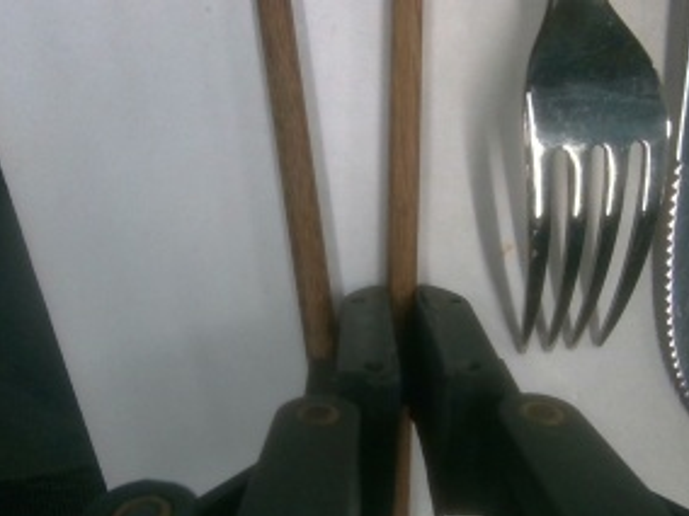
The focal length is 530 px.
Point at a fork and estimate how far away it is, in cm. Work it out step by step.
Position in the image: (595, 105)
Opposite edges: (531, 173), (662, 175)
Apparent size = √((662 − 531)² + (175 − 173)²) = 131 px
Real size ≈ 2.3 cm
Depth = focal length × real size ÷ apparent size = 530 × 2.3 ÷ 131 = 9.3 cm
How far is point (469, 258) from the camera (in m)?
0.106
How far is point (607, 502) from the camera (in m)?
0.052
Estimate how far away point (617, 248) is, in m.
0.099
